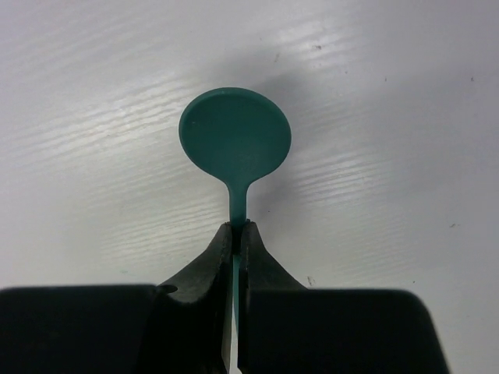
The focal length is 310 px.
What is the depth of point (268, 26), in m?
0.138
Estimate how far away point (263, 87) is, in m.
0.147
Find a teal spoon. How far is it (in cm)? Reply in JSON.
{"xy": [235, 140], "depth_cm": 12.0}
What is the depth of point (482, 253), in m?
0.172
